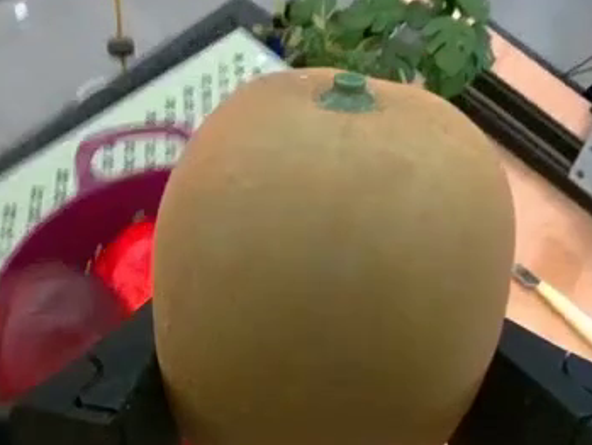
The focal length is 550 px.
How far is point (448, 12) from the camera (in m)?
0.527
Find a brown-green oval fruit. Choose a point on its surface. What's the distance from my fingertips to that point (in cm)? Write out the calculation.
Where the fingertips would meet: at (307, 303), depth ≈ 11.0 cm
Brown-green oval fruit: at (335, 236), depth ≈ 6.3 cm
Ahead = object depth − fingertip depth = 6.3 − 11.0 = -4.7 cm
Right of the fingertips ≈ -0.1 cm
Down from the fingertips ≈ -1.6 cm
Straight-line distance = √(ahead² + right² + down²) = √((-4.7)² + (-0.1)² + (-1.6)²) = 5.0 cm
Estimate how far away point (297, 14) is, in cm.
56.6
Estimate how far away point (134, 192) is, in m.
0.218
